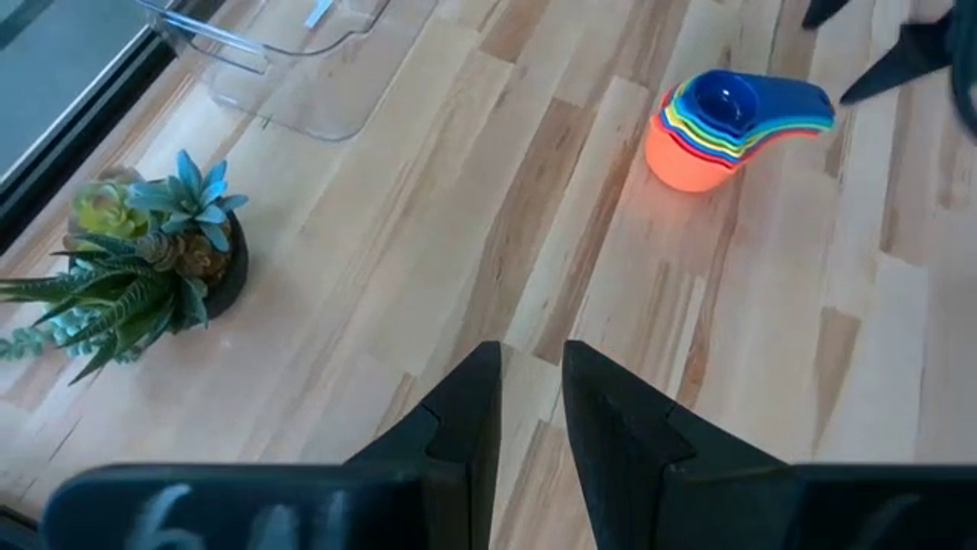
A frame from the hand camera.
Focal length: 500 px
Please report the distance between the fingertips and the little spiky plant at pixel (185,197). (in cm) 27.3
